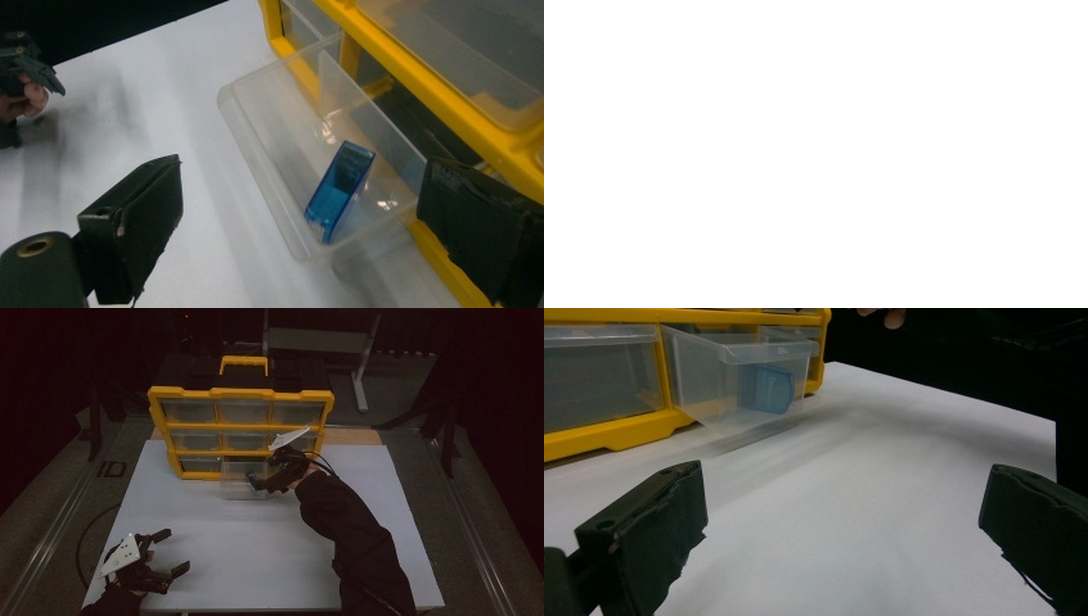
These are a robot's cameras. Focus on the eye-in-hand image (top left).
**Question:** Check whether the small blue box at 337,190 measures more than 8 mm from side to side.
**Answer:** Yes.

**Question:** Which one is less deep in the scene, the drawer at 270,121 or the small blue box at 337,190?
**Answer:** small blue box

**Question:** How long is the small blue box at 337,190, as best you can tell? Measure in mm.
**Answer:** 56

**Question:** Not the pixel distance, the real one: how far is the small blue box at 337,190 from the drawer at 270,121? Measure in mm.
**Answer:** 142

